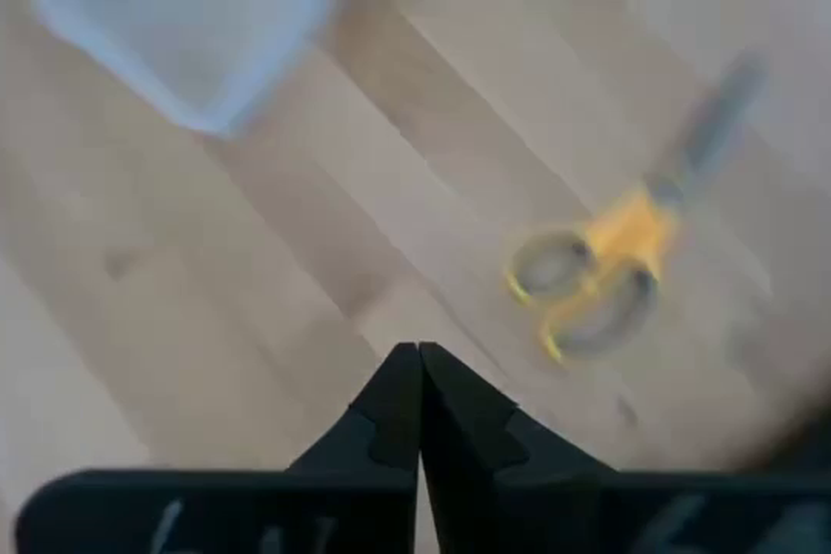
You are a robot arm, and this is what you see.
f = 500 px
**Work out how far left or right the yellow-handled scissors is from the claw. Give it in centimeters. Answer in JSON. Count right as positive.**
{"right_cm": 11}

**how far do I still have to push forward to be even with the yellow-handled scissors
Give it in centimeters. Answer in JSON.**
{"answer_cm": 16}

